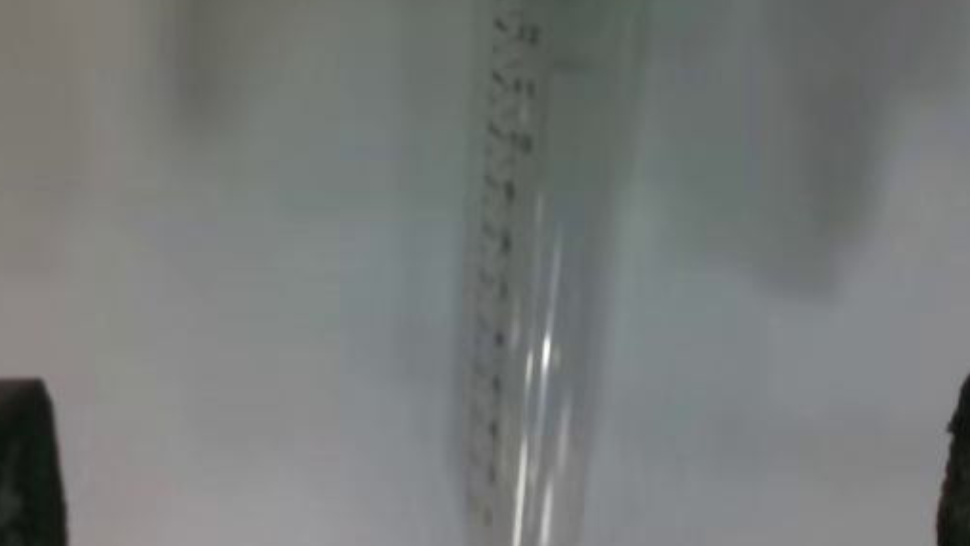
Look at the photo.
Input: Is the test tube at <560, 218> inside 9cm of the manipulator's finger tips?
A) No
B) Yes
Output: B
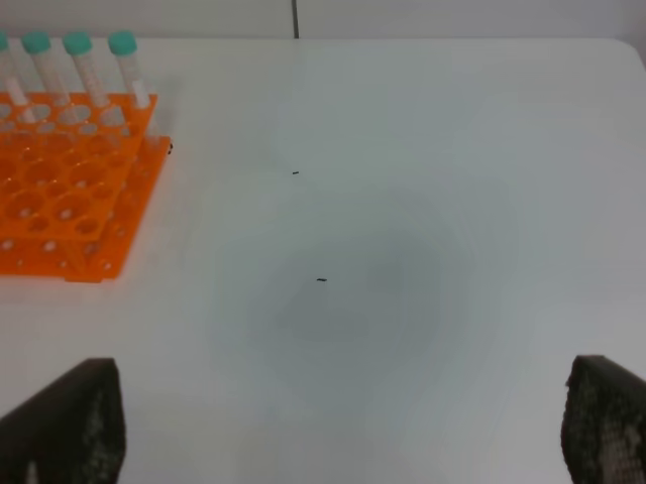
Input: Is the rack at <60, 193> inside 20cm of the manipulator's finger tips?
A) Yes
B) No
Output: B
